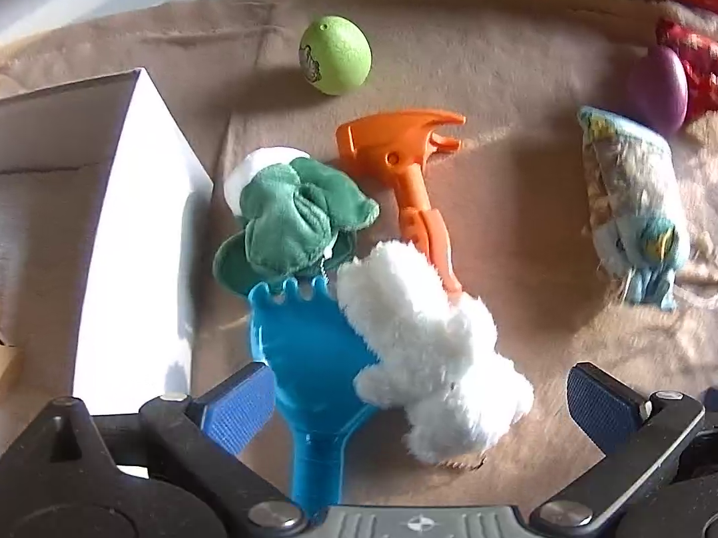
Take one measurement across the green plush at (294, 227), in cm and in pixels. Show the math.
True size ≈ 7.3 cm
Edges: (261, 281), (331, 167)
Size in the image = √((331 - 261)² + (281 - 167)²) = 134 px
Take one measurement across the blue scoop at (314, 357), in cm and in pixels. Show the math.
True size ≈ 10.2 cm
Edges: (293, 278), (343, 462)
Size in the image = √((343 - 293)² + (462 - 278)²) = 191 px
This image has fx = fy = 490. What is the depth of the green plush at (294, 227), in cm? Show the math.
Distance = focal length · true size / size in the image = 490 · 7.3 / 134 = 26.7 cm
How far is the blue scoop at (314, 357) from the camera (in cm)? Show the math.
Distance = focal length · true size / size in the image = 490 · 10.2 / 191 = 26.2 cm
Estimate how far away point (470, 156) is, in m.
0.311
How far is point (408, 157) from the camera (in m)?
0.285
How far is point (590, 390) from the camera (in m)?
0.123
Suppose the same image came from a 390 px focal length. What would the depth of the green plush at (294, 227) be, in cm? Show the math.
Distance = focal length · true size / size in the image = 390 · 7.3 / 134 = 21.2 cm
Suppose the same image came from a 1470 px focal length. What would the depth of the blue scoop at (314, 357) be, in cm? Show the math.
Distance = focal length · true size / size in the image = 1470 · 10.2 / 191 = 78.5 cm
